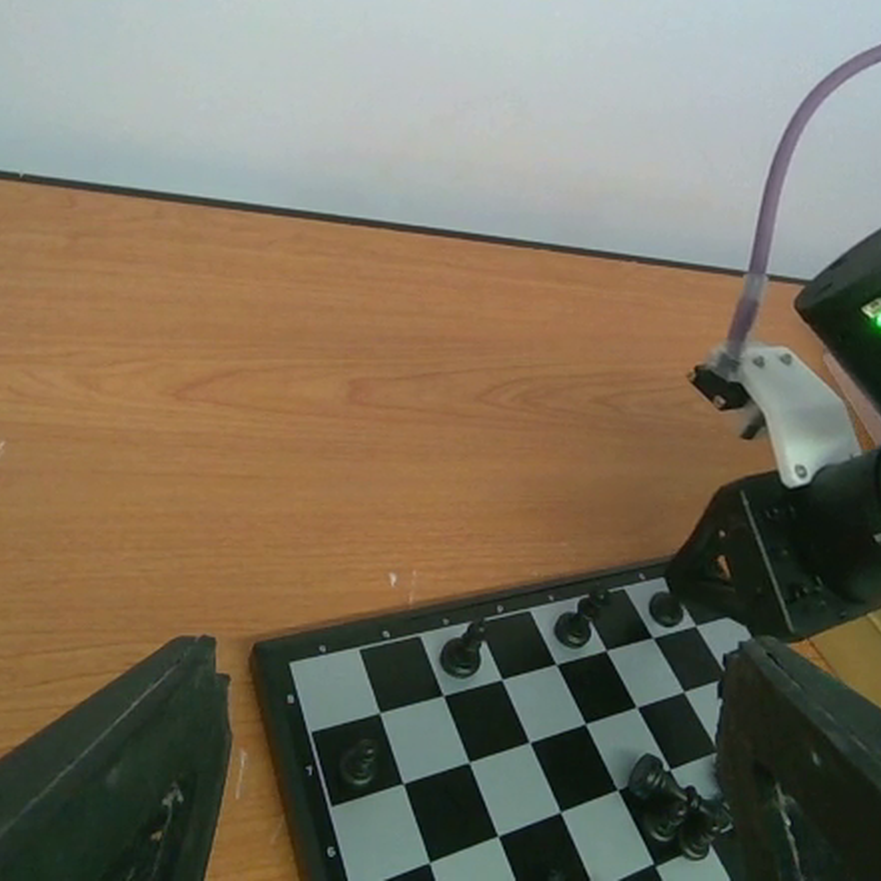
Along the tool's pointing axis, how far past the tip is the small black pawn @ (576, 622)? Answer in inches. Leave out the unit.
9.7

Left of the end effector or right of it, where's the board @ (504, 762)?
right

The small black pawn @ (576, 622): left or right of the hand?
right

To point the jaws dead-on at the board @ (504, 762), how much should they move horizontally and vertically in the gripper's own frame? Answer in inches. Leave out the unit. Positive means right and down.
0.6, 8.6

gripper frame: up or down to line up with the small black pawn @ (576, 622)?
down

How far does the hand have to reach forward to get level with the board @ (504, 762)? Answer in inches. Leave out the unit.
6.9

